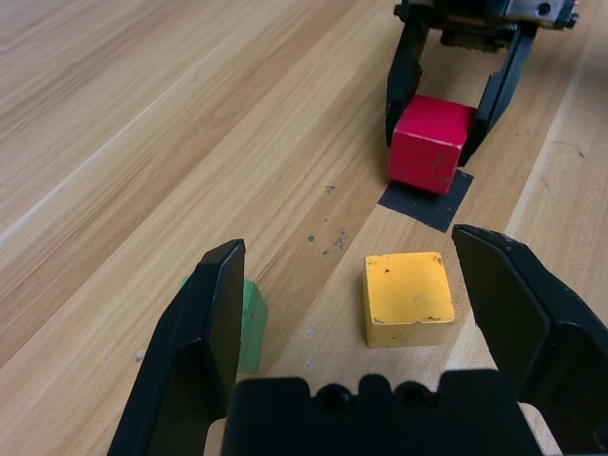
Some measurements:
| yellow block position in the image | (x=409, y=297) |
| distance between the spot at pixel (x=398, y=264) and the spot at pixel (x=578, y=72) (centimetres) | 25.5 |
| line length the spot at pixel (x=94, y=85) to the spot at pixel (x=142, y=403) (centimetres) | 36.8 |
